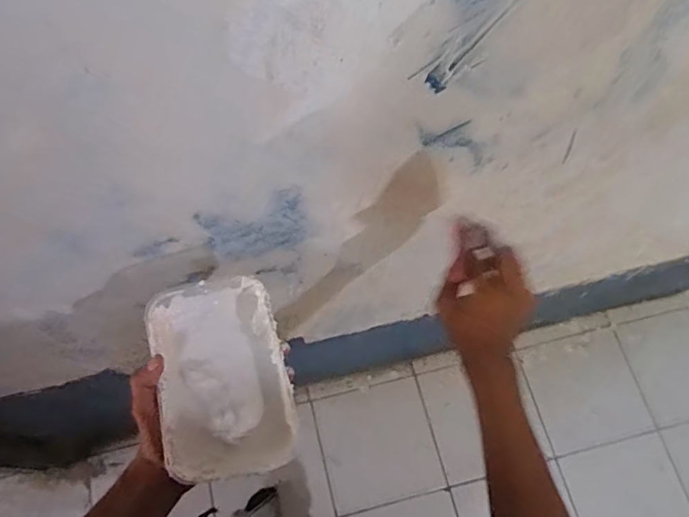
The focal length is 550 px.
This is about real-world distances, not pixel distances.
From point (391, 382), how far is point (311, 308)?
30.77 inches

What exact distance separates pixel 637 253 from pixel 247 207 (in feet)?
2.76

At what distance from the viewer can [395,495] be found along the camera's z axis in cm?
156.8

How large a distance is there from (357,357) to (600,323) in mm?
752

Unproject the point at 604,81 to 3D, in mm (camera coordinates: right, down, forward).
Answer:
(231, -158, 493)

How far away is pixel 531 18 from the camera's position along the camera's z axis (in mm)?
389

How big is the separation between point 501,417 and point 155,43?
1.382ft

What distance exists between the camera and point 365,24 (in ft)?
1.16

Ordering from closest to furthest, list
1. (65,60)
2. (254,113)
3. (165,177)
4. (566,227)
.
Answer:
(65,60) < (254,113) < (165,177) < (566,227)

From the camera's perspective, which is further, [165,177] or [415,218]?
[415,218]

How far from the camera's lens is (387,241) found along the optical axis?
0.71 m

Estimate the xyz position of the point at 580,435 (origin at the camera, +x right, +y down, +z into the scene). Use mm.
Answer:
(659, 495, 1543)

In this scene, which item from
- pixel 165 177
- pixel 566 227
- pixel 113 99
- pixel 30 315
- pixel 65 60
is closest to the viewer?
pixel 65 60

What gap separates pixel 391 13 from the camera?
35.2 cm

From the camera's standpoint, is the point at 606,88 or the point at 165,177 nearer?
the point at 165,177

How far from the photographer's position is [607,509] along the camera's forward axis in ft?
4.85

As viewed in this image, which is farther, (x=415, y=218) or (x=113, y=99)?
(x=415, y=218)

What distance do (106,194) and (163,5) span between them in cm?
20.0

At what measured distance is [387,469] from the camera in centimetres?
157.4

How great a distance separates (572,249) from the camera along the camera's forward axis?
3.143 feet

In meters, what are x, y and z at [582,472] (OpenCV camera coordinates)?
(0.652, 0.585, 1.513)

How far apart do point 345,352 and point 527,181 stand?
1.00 meters

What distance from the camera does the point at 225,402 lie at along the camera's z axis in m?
0.51
